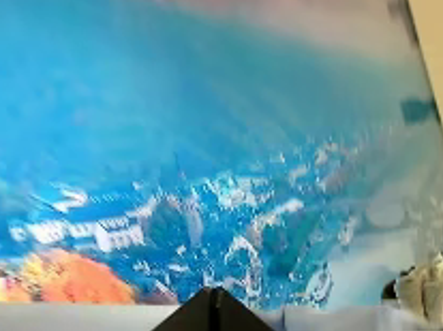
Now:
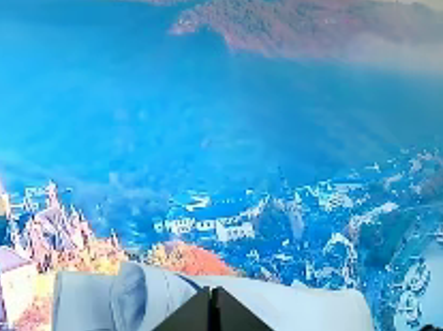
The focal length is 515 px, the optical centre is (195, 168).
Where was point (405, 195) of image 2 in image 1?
[311, 192]
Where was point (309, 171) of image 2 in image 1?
[211, 168]
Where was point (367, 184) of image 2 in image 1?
[271, 178]
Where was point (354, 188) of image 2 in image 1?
[257, 183]
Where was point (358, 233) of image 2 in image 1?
[262, 237]
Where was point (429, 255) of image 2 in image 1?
[332, 260]
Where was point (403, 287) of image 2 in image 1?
[306, 297]
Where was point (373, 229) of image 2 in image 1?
[277, 232]
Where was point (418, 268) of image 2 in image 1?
[321, 275]
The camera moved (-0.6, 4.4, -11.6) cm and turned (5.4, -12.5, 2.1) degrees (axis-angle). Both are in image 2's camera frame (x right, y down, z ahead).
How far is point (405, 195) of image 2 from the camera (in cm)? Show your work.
Match in image 1: (311, 192)
Lens distortion: small
With the camera's turn undone = (311, 192) rotated by (-5.4, 12.5, -2.1) degrees = (441, 238)
Shift in y = 238 - 195 = 43 px
Pixels from centre = 238 - 168 = 70 px
Depth = (focal length * move down - pixels from centre * move ahead) / shift = (515 * 4.4 - 70 * (-11.6)) / 43 = (2266 - (-812)) / 43 = 3078 / 43 = 71.6 cm
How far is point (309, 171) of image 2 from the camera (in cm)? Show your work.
Match in image 1: (211, 168)
Lens distortion: small
With the camera's turn undone = (211, 168) rotated by (-5.4, 12.5, -2.1) degrees = (327, 215)
Shift in y = 215 - 171 = 44 px
Pixels from centre = 215 - 168 = 47 px
Depth = (focal length * move down - pixels from centre * move ahead) / shift = (515 * 4.4 - 47 * (-11.6)) / 44 = (2266 - (-545.2)) / 44 = 2811.2 / 44 = 63.9 cm
